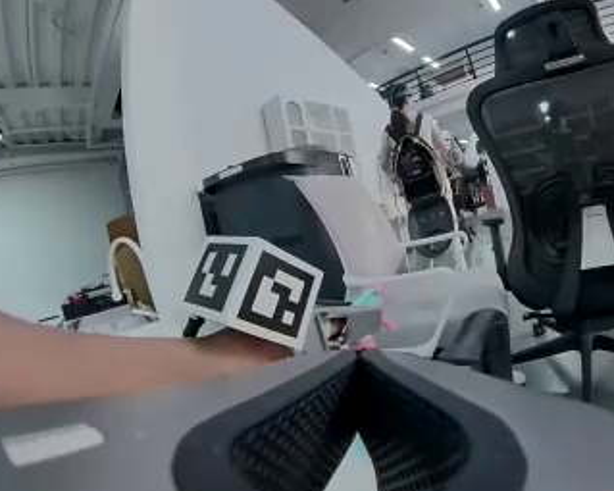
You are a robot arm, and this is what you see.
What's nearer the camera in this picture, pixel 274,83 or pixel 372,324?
pixel 372,324
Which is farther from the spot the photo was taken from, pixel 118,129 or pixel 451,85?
pixel 451,85
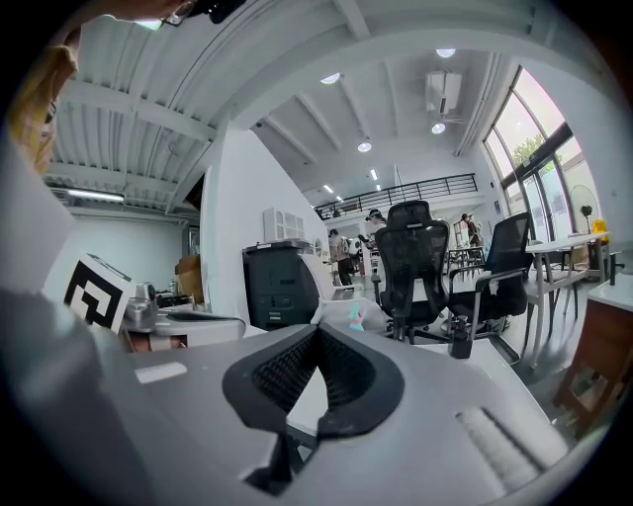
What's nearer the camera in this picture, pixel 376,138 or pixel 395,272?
pixel 395,272
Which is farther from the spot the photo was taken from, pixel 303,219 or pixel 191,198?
pixel 303,219
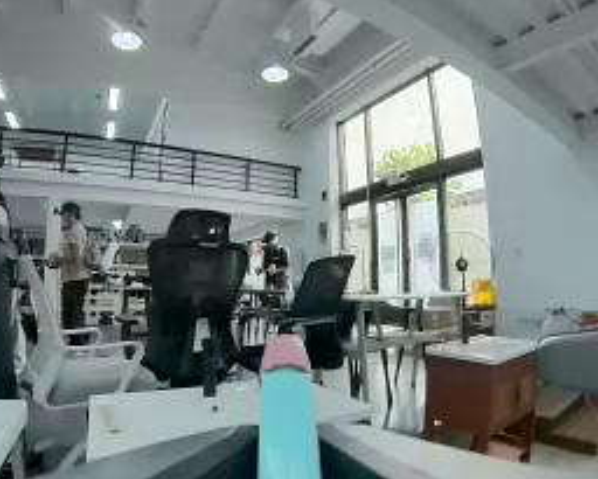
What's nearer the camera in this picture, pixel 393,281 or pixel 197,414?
pixel 197,414
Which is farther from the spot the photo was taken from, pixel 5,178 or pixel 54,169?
pixel 54,169
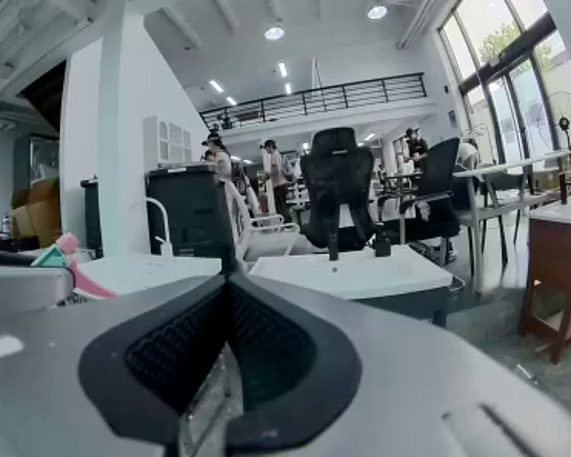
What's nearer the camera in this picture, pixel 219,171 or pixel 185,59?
pixel 219,171
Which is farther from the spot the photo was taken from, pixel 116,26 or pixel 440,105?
pixel 440,105
